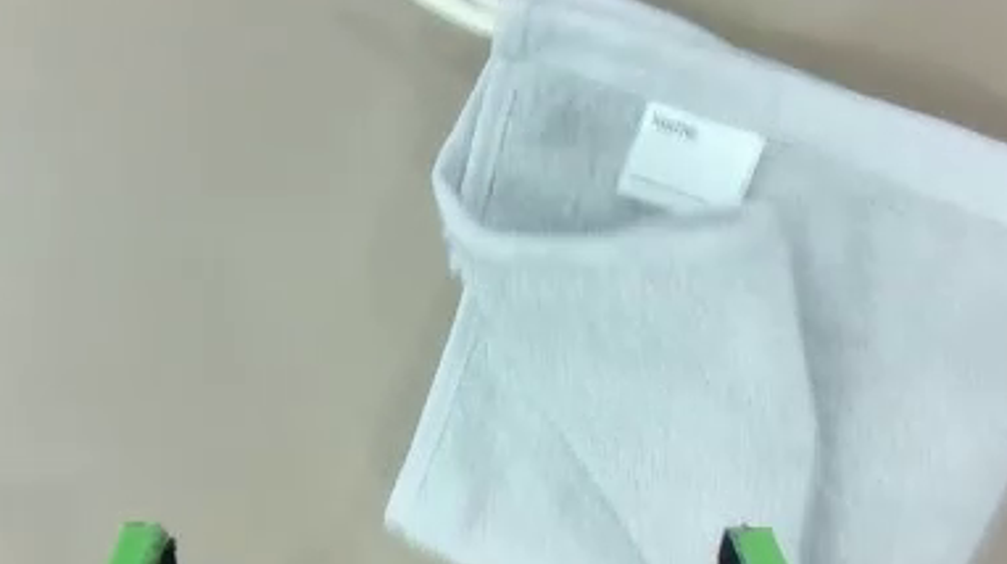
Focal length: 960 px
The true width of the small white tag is three centimetres.
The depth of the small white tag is twenty-three centimetres.
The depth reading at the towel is twenty-three centimetres.
